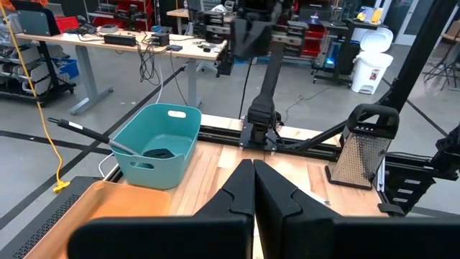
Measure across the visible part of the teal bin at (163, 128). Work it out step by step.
Real size: about 20.6 cm
Opposite edges: (115, 137), (193, 151)
Size in the image = sqrt((193 - 115)^2 + (151 - 137)^2) = 79 px
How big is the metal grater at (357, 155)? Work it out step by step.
Real size: about 24.8 cm
Opposite edges: (345, 185), (380, 106)
Size in the image = sqrt((380 - 345)^2 + (185 - 106)^2) = 86 px
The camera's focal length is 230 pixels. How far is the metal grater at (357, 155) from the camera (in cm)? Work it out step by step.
Distance = focal length * real size / size in the image = 230 * 24.8 / 86 = 66.3 cm
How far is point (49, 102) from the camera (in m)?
2.639
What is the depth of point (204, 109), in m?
2.814
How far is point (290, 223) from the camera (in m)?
0.056
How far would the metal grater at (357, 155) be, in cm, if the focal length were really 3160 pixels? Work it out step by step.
Distance = focal length * real size / size in the image = 3160 * 24.8 / 86 = 911.3 cm
